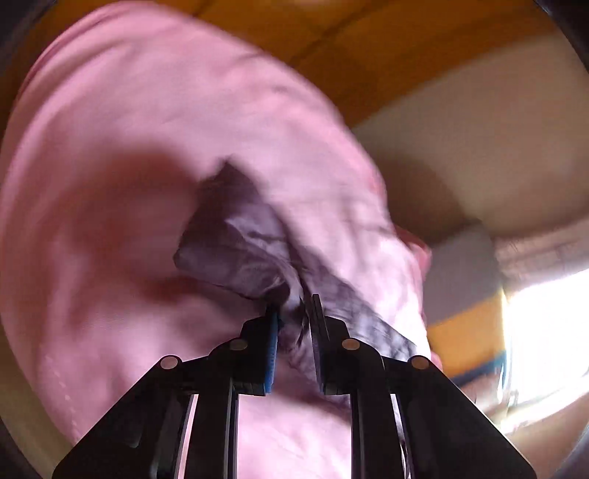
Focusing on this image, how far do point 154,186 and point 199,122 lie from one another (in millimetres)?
89

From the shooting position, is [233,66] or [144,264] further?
[233,66]

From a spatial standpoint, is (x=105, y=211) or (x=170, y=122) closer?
(x=105, y=211)

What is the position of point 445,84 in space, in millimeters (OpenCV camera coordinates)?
(892, -970, 830)

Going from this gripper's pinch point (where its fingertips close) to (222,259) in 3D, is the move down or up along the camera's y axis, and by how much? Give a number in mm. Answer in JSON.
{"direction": "up", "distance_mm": 29}

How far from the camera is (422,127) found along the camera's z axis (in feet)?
3.44

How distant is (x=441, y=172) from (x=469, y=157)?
0.695 feet

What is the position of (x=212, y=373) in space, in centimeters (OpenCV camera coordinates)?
(-2.7, 4.1, 6.4)

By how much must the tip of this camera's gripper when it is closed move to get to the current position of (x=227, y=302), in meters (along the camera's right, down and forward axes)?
(-0.045, 0.001, 0.014)

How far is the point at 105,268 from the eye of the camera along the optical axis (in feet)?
0.31

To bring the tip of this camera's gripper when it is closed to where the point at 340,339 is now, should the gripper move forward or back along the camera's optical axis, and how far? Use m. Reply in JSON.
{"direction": "back", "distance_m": 0.046}

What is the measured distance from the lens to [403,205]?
3.946 ft

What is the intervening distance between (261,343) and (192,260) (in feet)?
0.20

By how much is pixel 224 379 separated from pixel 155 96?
0.771 ft

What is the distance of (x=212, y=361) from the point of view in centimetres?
7.0

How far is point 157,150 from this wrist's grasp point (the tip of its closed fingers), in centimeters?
15.6

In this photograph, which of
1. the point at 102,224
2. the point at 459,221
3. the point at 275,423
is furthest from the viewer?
the point at 459,221

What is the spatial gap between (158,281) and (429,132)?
1464 millimetres

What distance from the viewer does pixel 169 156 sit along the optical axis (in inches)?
5.84

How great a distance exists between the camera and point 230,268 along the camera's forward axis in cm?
12.2

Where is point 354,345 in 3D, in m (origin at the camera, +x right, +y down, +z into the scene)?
(0.023, 0.037, 0.080)

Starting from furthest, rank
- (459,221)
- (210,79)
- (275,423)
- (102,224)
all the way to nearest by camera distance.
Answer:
(459,221) → (210,79) → (275,423) → (102,224)

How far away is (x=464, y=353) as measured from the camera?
0.89 m

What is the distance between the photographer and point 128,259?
106 mm

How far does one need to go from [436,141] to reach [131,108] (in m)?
1.43

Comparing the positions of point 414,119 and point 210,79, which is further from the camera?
point 414,119

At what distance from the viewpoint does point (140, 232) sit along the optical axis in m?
0.12
